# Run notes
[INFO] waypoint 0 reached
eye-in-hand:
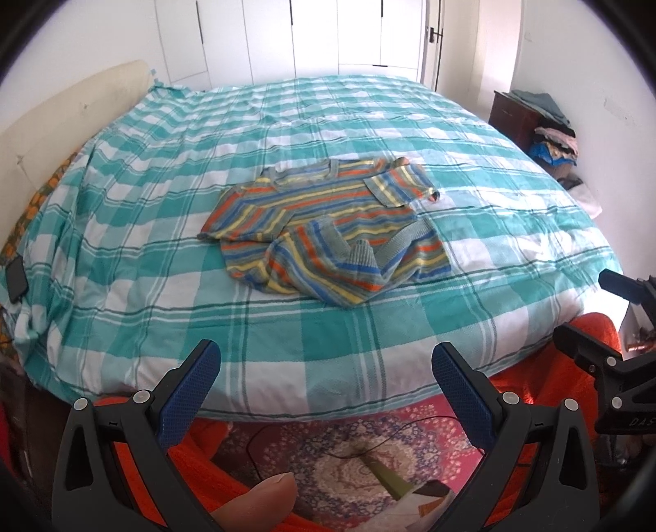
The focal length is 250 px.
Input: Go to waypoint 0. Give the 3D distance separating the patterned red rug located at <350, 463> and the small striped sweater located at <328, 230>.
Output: approx. 63.7cm
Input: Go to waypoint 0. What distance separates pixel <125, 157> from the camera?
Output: approx. 60.8cm
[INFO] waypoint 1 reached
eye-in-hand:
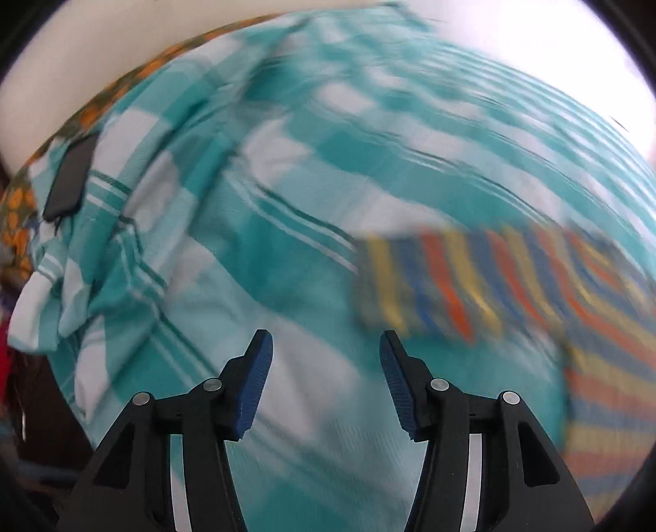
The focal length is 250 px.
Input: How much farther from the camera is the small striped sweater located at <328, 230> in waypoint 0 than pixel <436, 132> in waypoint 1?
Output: 14.0cm
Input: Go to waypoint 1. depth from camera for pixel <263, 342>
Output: approx. 10.1cm
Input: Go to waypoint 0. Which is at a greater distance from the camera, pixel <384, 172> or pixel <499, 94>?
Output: pixel <499, 94>
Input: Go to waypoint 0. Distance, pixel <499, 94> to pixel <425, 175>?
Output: approx. 184.5cm
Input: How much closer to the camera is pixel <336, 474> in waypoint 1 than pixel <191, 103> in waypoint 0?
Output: 99.5cm
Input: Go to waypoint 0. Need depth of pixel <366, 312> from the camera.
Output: approx. 34.1cm
